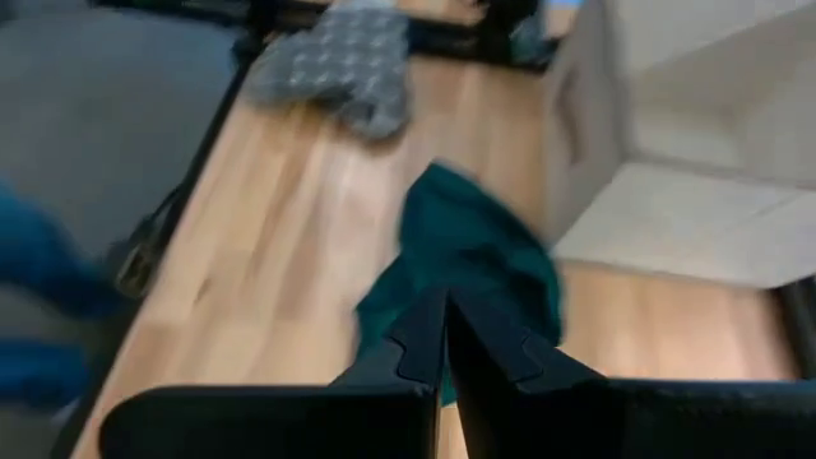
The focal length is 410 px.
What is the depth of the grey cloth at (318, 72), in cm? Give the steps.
True size: about 22.5 cm
Edges: (251, 72), (406, 72)
Size in pixels = 406 - 251 = 155 px
Distance from the camera = focal length * true size / size in pixels = 410 * 22.5 / 155 = 59.5 cm
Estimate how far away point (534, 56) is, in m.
0.65
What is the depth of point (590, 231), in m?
0.44
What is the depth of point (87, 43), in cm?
162.7
